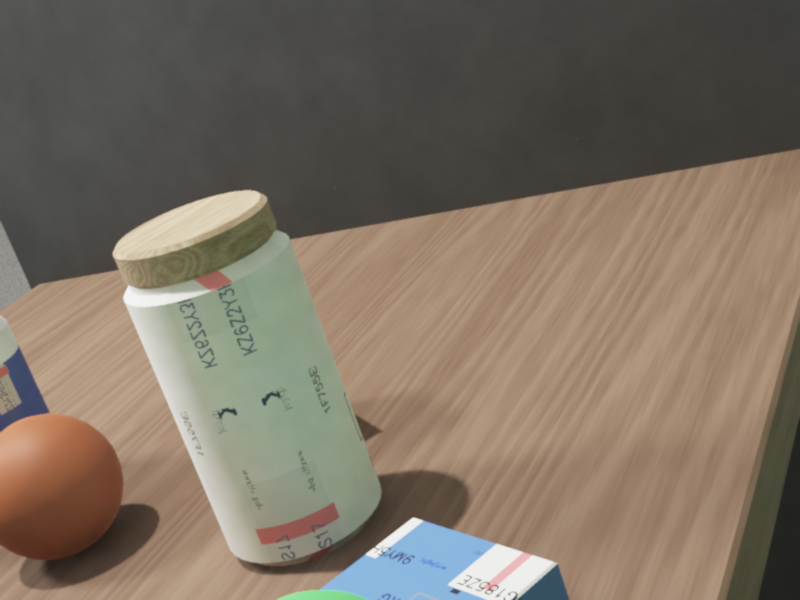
Operator: Tell me the distance from the viewpoint to the ball at 56,486. [centimetres]
Robot: 53.2 cm.
Operator: Compute the norm of the vector from the ball at 56,486 to the jar at 249,377. [centimetres]
Robot: 12.8 cm.
Operator: What is the direct line distance between the spot at pixel 183,6 and the spot at pixel 259,592 in centimetres?
Robot: 54.1 cm.
Operator: Report the point-to-point distance between the spot at pixel 261,201 and the spot at pixel 377,501. [centimetres]
Robot: 13.4 cm.
Operator: What is the depth value of the jar at 249,377 in centimetres?
Robot: 46.1 cm.
Operator: Estimate depth: the spot at pixel 183,6. [centimetres]
Robot: 89.8 cm.
Operator: The spot at pixel 26,543 vs the spot at pixel 358,404: is the first one nearer the camera? (Y/N)
Robot: Y.
